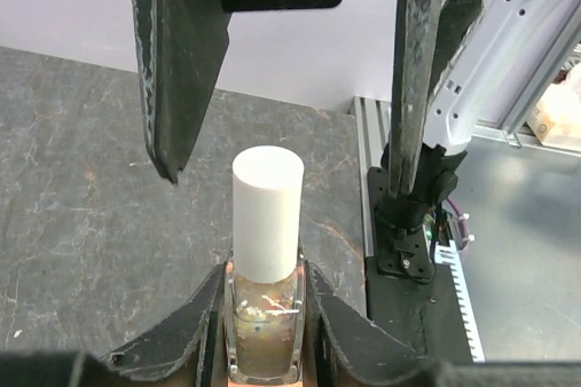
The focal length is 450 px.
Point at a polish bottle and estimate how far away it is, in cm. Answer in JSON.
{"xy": [264, 269], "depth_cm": 10.7}
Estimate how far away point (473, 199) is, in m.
0.686
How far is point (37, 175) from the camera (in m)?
0.573
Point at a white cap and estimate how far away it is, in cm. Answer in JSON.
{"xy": [267, 172], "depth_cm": 9.5}
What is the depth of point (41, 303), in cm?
45.5
